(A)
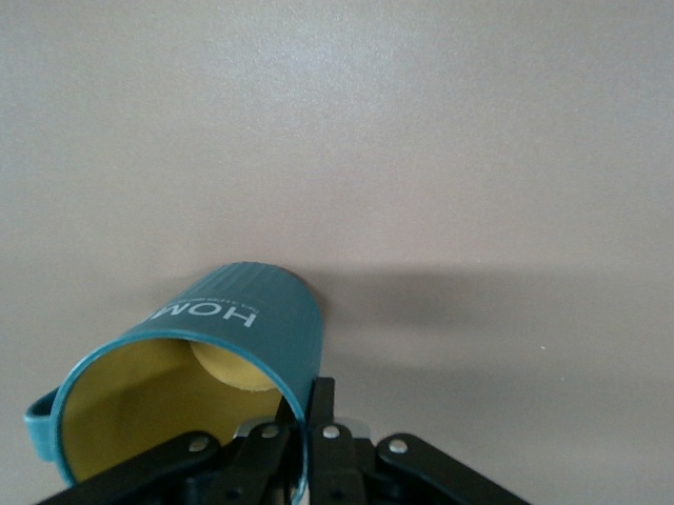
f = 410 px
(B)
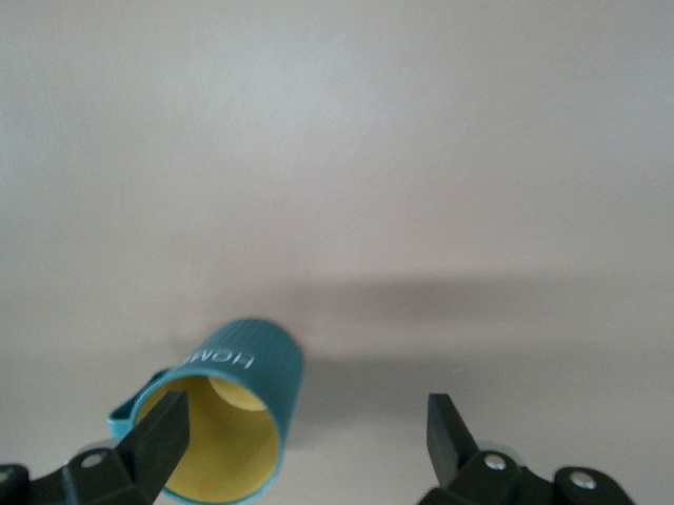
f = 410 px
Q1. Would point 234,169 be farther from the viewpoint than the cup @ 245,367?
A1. yes

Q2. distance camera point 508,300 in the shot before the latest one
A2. around 0.212 meters

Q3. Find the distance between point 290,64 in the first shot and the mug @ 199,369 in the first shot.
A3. around 0.159 meters

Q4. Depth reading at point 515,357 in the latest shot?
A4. around 0.297 meters

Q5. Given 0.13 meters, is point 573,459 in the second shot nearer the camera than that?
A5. no

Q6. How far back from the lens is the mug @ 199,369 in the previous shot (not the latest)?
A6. around 0.205 meters

